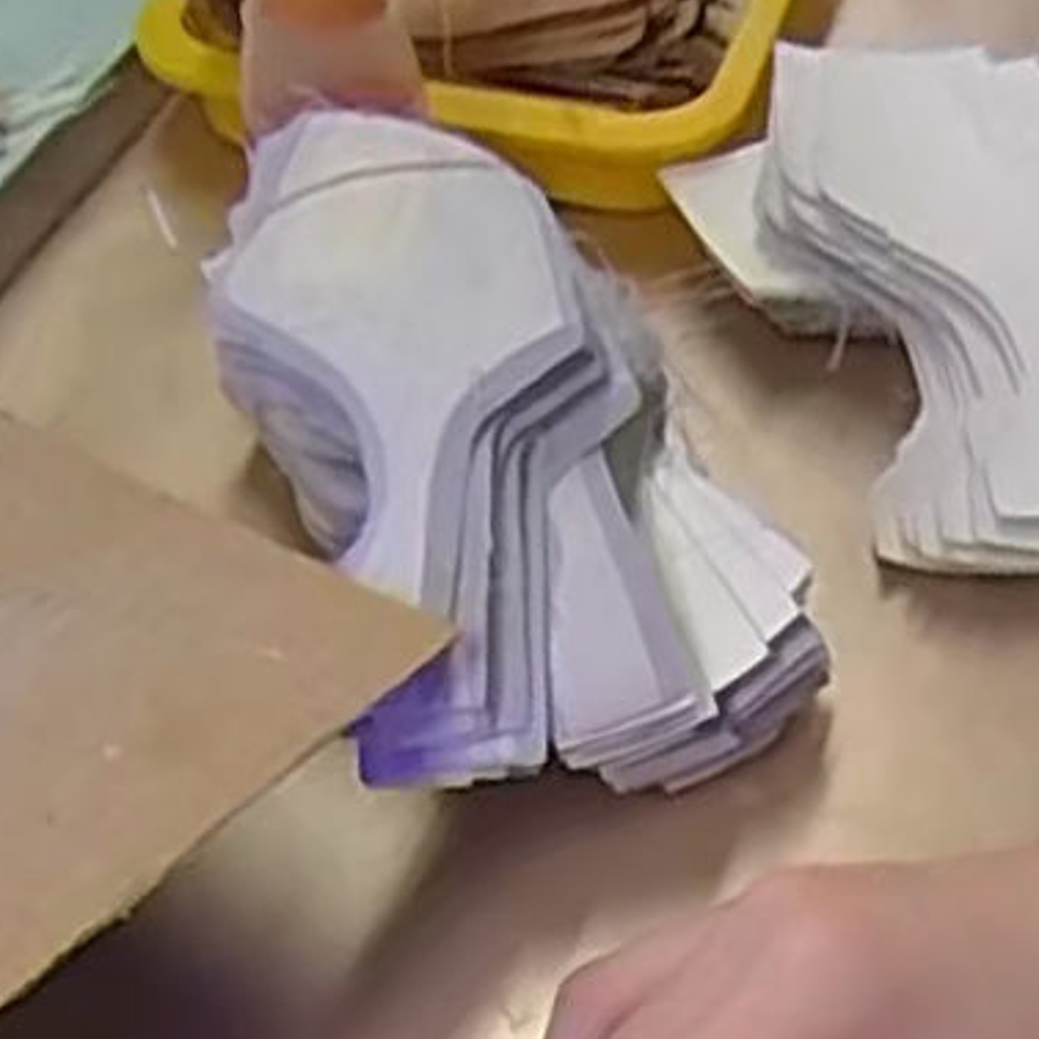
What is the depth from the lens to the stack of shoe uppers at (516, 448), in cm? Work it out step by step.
Opposite edges: (387, 114), (627, 791)
Physical span across the view ≈ 17.3 cm
Span in the image = √((627 − 387)² + (791 − 114)²) = 718 px
Focal length ≈ 1840 px
Distance from the camera = focal length × physical span ÷ span in the image = 1840 × 17.3 ÷ 718 = 44.3 cm
